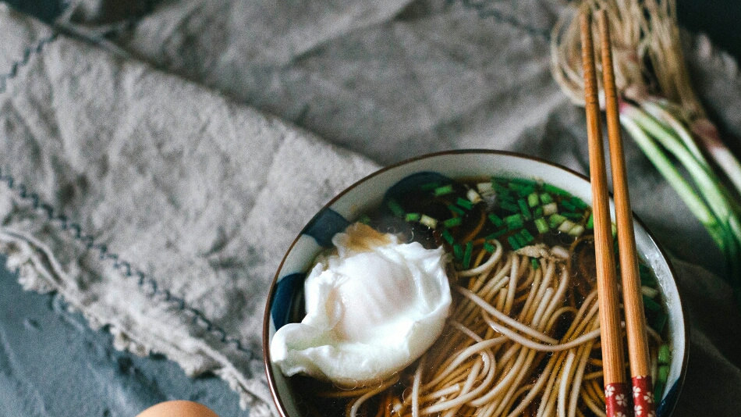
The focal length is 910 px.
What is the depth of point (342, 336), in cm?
33.3
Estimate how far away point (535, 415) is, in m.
0.33
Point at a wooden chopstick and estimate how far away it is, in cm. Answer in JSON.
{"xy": [610, 346], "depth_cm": 30.9}
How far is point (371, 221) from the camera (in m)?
0.36
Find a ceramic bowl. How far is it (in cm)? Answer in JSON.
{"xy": [372, 201], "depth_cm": 35.9}
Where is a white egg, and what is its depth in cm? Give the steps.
Location: (366, 310)
Edge pixels: (283, 372), (441, 250)
Size in pixels = sqrt((441 - 283)**2 + (372 - 250)**2) = 200 px
Physical size ~ 7.3 cm
Distance = focal length * physical size / size in pixels = 910 * 7.3 / 200 = 33.2 cm
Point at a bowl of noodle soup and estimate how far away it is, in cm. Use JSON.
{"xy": [484, 358], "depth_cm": 33.5}
